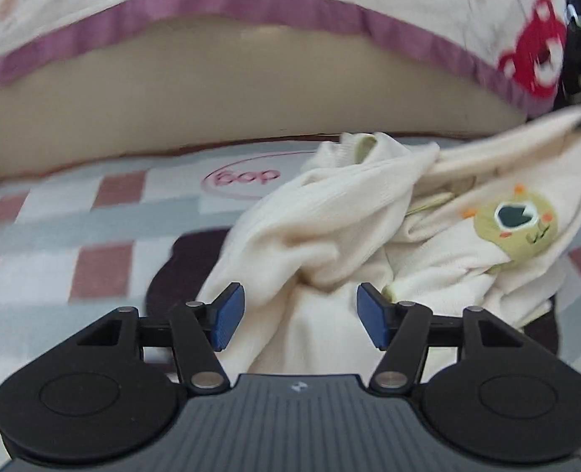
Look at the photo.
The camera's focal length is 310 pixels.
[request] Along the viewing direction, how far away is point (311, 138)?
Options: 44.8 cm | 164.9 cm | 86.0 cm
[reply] 44.8 cm
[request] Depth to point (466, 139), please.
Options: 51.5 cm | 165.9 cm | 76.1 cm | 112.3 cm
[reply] 51.5 cm
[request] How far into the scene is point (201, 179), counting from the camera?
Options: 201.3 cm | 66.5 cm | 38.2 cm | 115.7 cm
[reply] 38.2 cm
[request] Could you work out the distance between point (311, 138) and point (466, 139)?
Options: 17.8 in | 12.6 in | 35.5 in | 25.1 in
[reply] 12.6 in
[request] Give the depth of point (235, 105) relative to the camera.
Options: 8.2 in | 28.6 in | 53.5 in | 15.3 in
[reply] 15.3 in
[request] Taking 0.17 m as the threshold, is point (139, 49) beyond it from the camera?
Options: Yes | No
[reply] Yes
